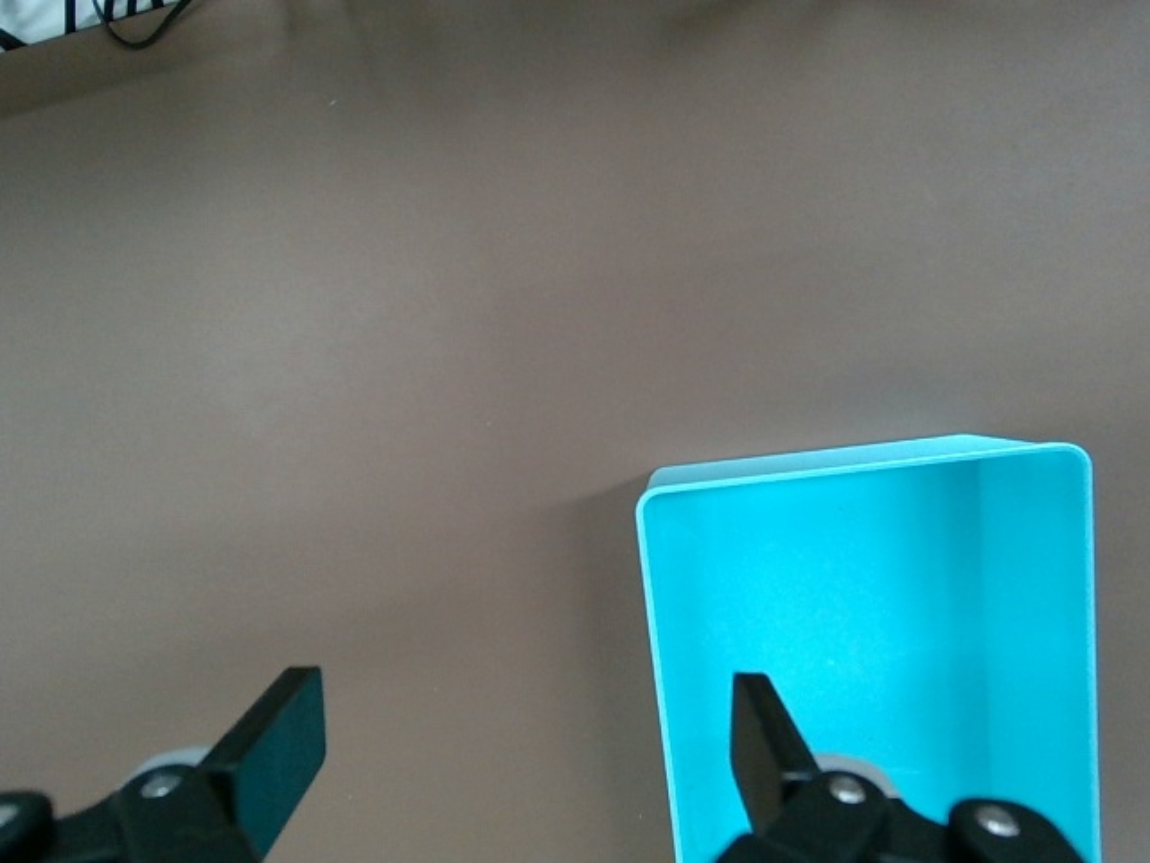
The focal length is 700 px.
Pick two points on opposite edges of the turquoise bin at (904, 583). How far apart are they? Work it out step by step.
True size ≈ 24.2 cm
Edges: (654, 658), (1093, 647)
Size in pixels = √((1093 - 654)² + (658 - 647)²) = 439 px
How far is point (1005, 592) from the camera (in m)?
0.438
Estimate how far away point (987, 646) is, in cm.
46.3
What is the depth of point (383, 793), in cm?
53.1
